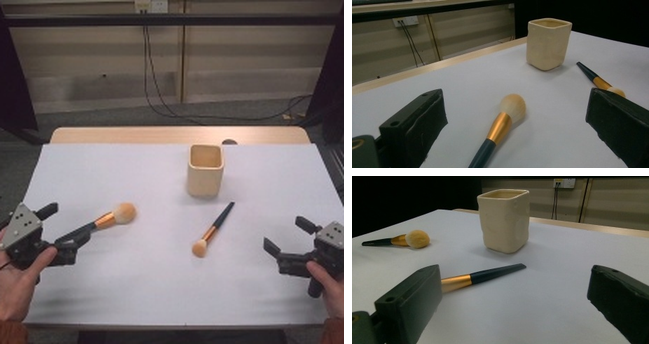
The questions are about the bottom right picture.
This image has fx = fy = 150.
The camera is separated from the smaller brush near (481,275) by 24.1cm.
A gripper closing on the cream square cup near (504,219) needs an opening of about 9.6cm.
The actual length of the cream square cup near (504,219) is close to 13.5cm.
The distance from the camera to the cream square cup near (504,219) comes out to 26.4cm.
